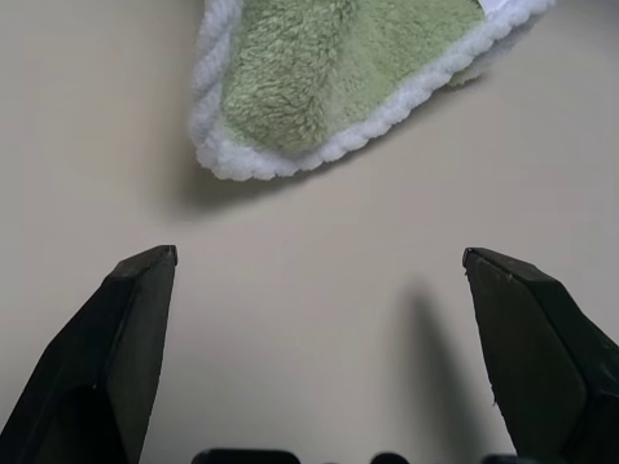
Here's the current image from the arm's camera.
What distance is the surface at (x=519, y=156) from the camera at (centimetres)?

~17.3 cm

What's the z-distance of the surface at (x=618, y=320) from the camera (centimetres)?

~13.8 cm

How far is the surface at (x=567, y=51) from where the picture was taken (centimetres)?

~22.6 cm

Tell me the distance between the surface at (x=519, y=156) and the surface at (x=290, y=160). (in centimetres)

~8.0 cm

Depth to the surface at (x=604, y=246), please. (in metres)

~0.153 m

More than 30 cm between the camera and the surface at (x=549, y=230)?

No

